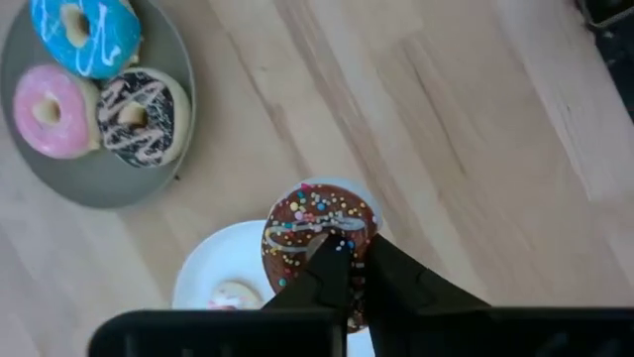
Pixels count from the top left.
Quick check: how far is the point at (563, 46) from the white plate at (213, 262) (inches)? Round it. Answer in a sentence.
Measured in 3D, the distance from the point at (563, 46) to the white plate at (213, 262) is 13in.
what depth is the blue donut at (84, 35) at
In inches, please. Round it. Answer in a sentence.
The blue donut at (84, 35) sits 10in from the camera.
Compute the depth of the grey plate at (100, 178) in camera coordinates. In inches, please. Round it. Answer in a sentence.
The grey plate at (100, 178) is at a depth of 12in.
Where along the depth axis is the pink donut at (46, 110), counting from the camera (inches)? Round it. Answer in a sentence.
Measured from the camera, the pink donut at (46, 110) is 11in away.
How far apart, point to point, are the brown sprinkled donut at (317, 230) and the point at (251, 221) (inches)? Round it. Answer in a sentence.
From the brown sprinkled donut at (317, 230) to the point at (251, 221) it is 7in.
